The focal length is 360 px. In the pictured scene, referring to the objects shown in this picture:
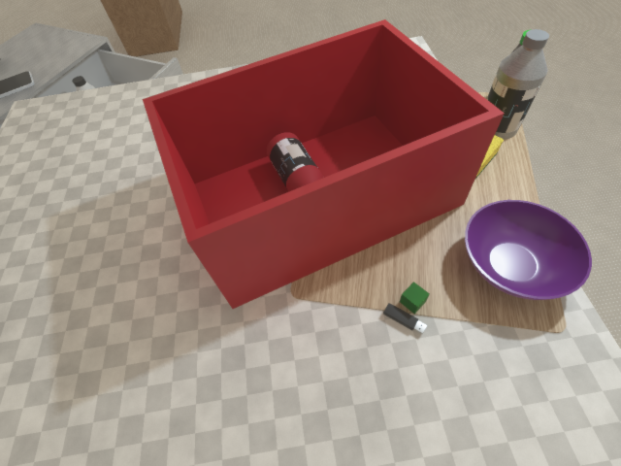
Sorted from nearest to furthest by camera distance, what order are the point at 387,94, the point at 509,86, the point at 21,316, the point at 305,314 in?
the point at 305,314 → the point at 21,316 → the point at 509,86 → the point at 387,94

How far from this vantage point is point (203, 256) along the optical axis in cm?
37.8

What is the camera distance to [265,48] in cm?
225.1

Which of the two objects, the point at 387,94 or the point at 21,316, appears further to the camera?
the point at 387,94

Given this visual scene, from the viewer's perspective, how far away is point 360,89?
0.625 m

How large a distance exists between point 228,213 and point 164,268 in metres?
0.128

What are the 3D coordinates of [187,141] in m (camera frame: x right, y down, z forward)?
(-0.189, -0.141, 0.555)

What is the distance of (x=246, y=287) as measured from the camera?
465 mm

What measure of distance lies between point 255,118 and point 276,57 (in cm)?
9.8

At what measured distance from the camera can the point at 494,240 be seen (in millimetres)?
513

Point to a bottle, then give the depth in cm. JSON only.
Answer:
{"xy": [292, 161], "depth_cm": 55.3}

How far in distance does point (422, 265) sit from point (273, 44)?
2.187 m

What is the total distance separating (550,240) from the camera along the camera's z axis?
19.33 inches

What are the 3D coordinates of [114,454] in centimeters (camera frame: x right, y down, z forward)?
(-22.0, 25.0, 40.7)

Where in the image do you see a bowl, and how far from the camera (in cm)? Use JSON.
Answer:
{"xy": [527, 249], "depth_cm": 50.2}

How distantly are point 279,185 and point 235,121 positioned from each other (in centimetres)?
12.3

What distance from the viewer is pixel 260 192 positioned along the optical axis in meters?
0.601

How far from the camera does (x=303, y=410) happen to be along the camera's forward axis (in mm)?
417

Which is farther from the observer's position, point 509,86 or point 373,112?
point 373,112

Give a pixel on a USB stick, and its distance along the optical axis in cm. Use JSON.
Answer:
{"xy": [404, 318], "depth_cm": 45.7}
